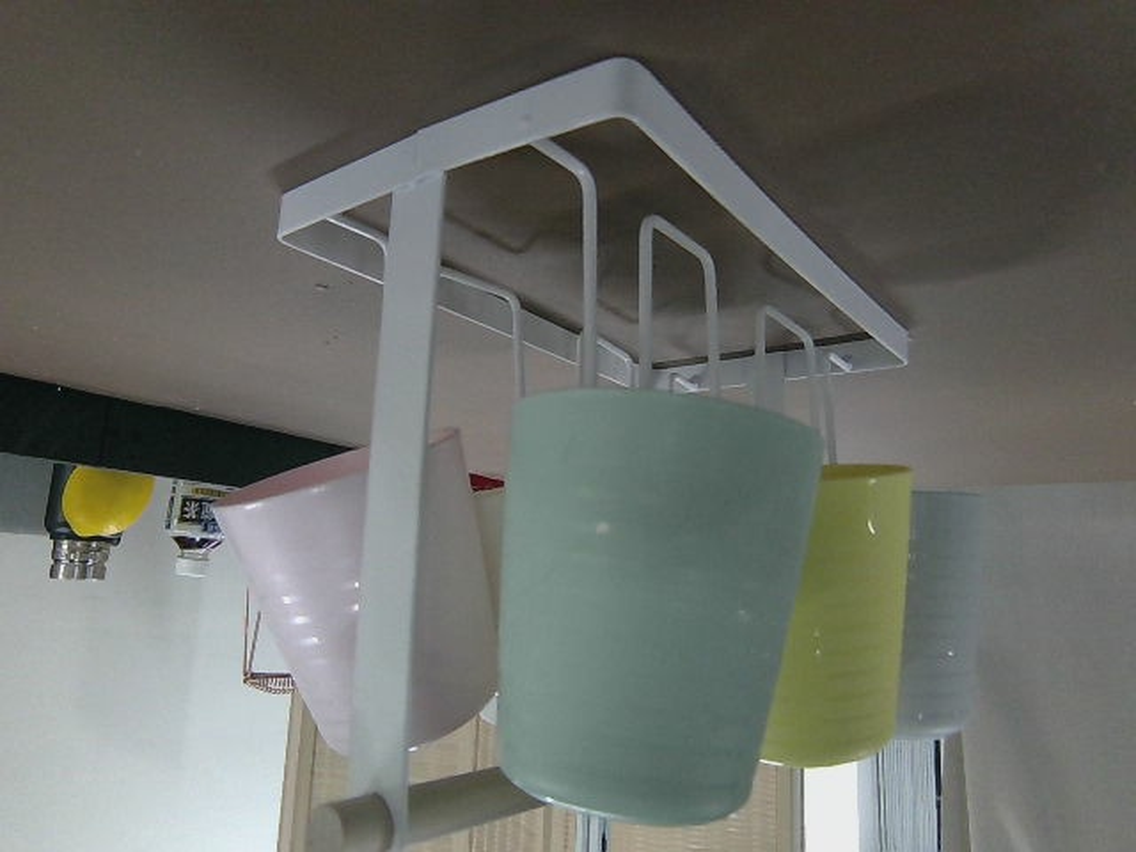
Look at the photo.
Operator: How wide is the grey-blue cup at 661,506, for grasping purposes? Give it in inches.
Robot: I'd put it at 2.4 in.
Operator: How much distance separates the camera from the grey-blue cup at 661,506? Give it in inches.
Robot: About 6.4 in.
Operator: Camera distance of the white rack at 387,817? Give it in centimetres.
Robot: I'd estimate 18.5 cm.
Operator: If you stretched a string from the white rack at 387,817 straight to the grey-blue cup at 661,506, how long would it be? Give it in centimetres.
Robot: My estimate is 9.5 cm.
